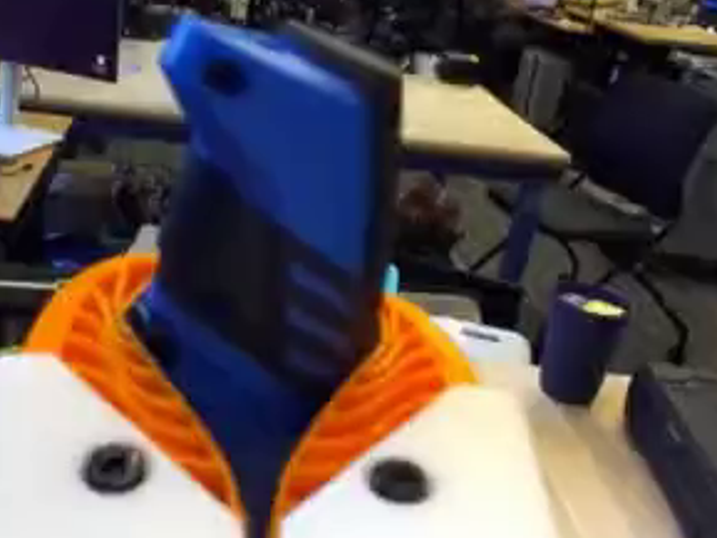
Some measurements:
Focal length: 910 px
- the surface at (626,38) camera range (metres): 3.9
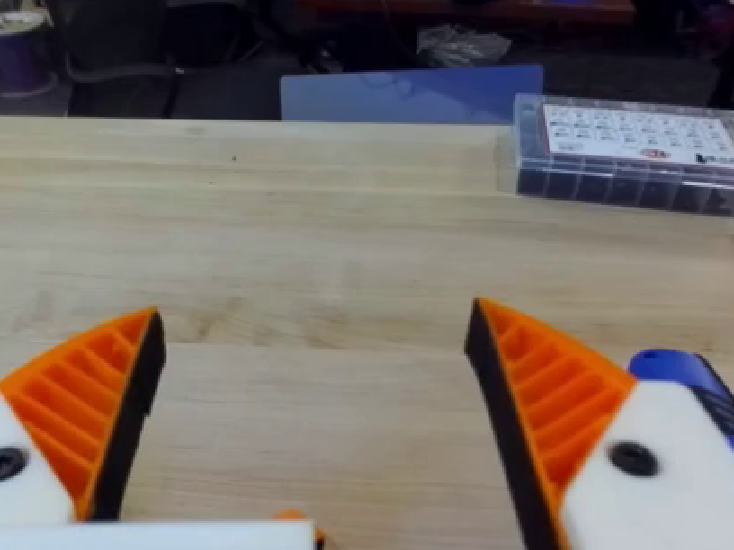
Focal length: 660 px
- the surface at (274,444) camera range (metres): 0.3
